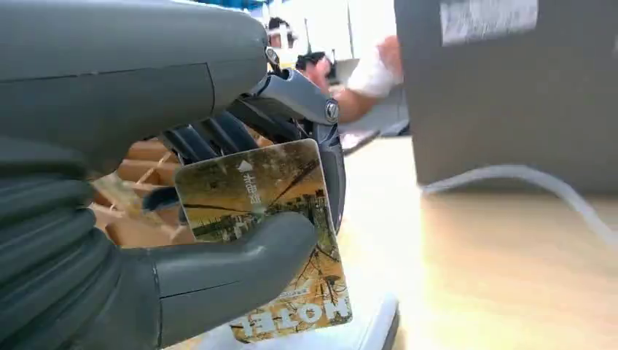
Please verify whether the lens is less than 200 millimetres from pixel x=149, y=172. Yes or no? no
